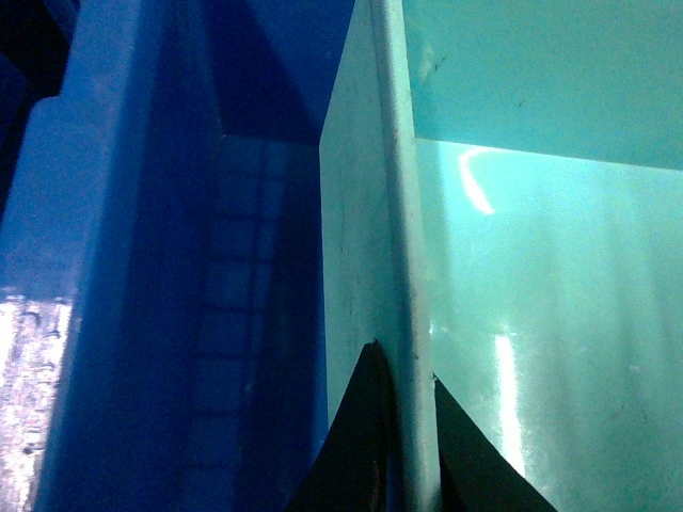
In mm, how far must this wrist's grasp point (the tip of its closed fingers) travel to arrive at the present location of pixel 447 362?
89

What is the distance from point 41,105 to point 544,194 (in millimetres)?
202

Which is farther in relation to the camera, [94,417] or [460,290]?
[460,290]

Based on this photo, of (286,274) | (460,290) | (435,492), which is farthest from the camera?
(286,274)

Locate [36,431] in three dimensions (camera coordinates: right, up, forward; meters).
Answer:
(-0.066, -0.035, 0.090)

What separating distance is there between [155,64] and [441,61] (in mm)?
97

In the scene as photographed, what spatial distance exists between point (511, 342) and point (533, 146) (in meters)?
0.097

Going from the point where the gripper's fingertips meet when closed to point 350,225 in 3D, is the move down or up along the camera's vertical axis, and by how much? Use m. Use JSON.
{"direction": "up", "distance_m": 0.034}

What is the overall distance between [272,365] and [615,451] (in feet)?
0.613

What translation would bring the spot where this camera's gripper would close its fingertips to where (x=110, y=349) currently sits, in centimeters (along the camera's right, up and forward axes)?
(-6.9, 0.2, 0.8)

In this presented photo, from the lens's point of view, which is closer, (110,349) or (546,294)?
(110,349)

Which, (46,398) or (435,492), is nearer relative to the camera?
(435,492)

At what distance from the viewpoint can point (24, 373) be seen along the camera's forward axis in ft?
0.302

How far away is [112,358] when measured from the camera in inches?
4.33

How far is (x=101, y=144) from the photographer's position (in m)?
0.112

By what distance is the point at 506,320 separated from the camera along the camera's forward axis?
19.0cm

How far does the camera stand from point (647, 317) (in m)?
0.209

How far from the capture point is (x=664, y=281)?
0.217 meters

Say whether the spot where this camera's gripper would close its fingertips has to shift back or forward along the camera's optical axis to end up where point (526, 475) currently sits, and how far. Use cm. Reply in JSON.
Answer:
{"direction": "forward", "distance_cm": 7.0}

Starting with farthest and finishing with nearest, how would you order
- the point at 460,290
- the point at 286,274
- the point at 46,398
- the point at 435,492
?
the point at 286,274, the point at 460,290, the point at 46,398, the point at 435,492

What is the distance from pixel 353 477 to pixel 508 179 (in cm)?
18.0

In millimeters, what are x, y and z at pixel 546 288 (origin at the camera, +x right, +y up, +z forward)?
(90, -10, 199)

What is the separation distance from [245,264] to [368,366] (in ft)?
0.734

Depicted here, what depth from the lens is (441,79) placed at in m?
0.166

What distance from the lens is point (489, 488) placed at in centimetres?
6.1

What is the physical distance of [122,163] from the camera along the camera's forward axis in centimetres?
11.5

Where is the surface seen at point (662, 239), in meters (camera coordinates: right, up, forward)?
(0.160, 0.014, 0.222)
